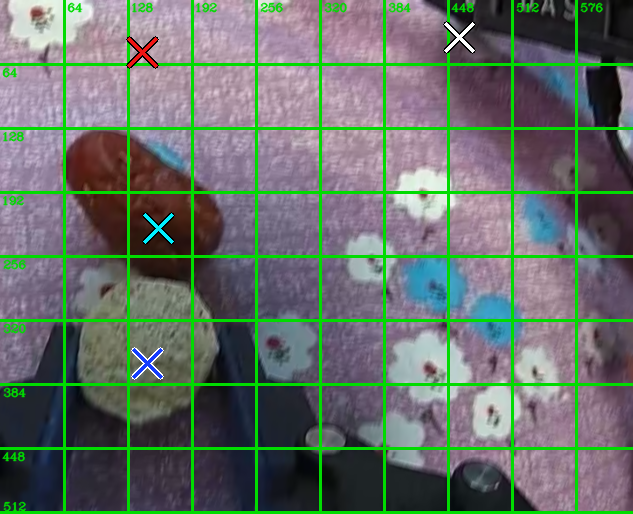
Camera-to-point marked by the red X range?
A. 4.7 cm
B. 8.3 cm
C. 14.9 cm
C
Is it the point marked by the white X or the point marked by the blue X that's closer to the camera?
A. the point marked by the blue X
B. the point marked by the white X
A
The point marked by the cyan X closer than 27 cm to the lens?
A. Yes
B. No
A
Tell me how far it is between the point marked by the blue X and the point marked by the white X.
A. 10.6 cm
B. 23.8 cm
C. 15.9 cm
C
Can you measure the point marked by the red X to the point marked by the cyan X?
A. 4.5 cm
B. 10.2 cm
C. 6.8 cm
C
